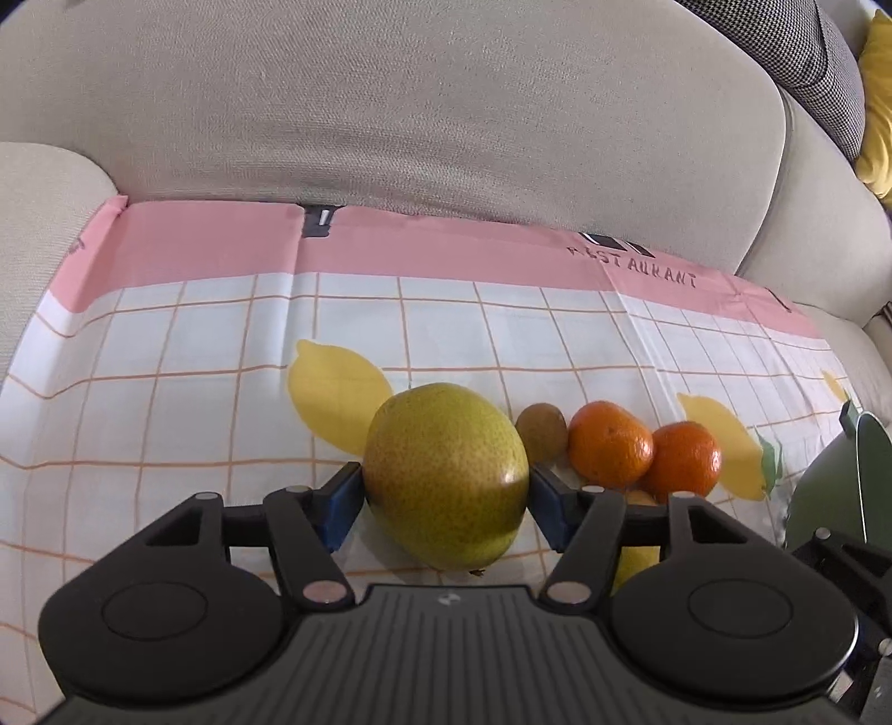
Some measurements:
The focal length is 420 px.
Question: Hey, how wide's the yellow-green speckled pear at pixel [444, 464] in cm?
Answer: I'd put it at 5.3 centimeters.

Question: Which is nearer to us in this shot, the yellow-green speckled pear at pixel [444, 464] or the lemon-print cloth at pixel [227, 348]?
Answer: The yellow-green speckled pear is nearer the lens.

